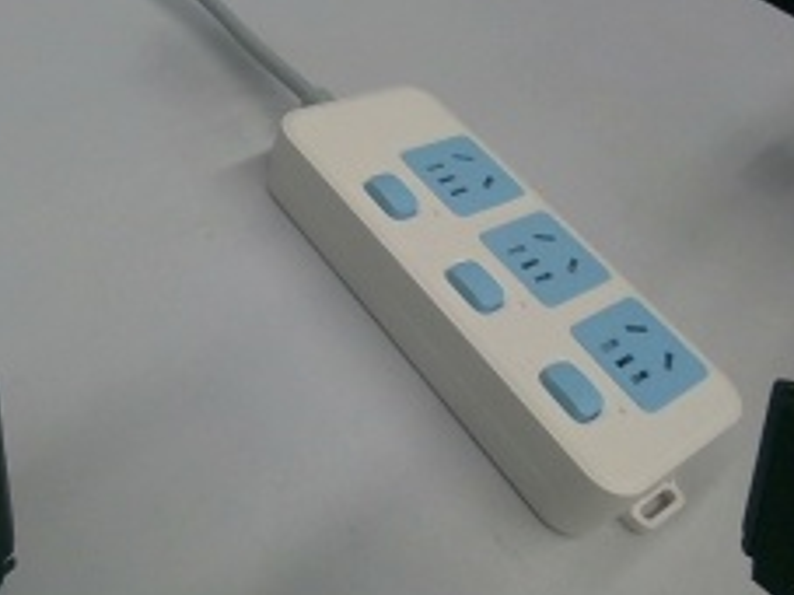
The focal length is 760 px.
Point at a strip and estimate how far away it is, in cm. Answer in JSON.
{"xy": [512, 292], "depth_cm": 23.2}
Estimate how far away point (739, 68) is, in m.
0.427
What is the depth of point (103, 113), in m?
0.285
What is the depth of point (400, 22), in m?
0.373
